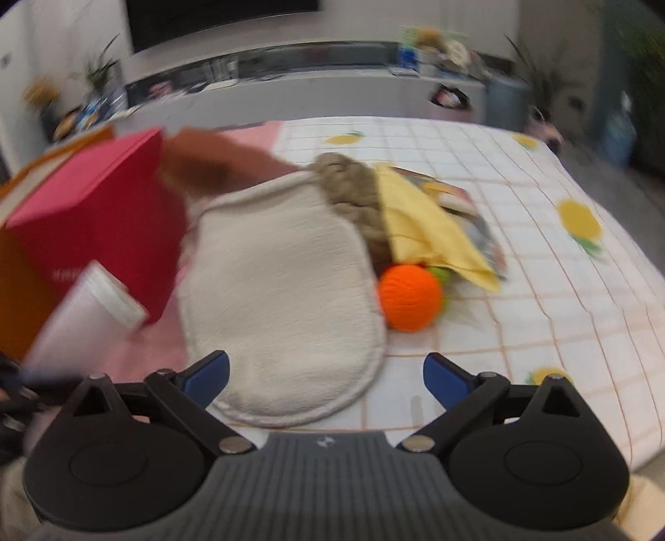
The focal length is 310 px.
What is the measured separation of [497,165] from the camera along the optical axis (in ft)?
1.209

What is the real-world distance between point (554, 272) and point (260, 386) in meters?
0.264

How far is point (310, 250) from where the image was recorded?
19.5 centimetres

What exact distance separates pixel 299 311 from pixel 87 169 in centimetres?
18.9

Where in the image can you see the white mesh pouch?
(87, 316)

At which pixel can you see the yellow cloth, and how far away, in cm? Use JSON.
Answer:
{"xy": [428, 229], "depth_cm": 20.8}

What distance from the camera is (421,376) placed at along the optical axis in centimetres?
18.1

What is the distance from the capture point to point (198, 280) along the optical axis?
197 millimetres

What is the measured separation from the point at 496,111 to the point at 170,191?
157.6 centimetres

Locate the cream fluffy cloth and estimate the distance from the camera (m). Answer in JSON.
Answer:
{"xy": [283, 291], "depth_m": 0.192}

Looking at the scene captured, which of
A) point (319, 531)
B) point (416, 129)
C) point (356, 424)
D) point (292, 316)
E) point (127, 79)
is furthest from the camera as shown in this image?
point (127, 79)

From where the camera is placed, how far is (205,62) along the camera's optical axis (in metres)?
1.406

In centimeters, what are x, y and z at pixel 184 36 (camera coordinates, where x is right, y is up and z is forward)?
(-84.7, 143.4, 126.6)

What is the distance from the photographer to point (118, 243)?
170 millimetres

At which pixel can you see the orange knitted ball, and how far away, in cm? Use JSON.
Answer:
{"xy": [410, 298], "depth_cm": 18.6}

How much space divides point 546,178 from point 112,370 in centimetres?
53.9

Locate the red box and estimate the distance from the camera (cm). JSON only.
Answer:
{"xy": [92, 225], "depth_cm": 14.5}

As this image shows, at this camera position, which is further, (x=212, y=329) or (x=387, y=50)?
(x=387, y=50)

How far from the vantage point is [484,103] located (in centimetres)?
128.7

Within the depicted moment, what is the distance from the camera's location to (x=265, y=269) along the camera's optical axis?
0.191 metres

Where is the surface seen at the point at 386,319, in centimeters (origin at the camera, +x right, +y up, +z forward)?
(3.7, -2.5, 19.7)

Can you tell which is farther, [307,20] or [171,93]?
[171,93]
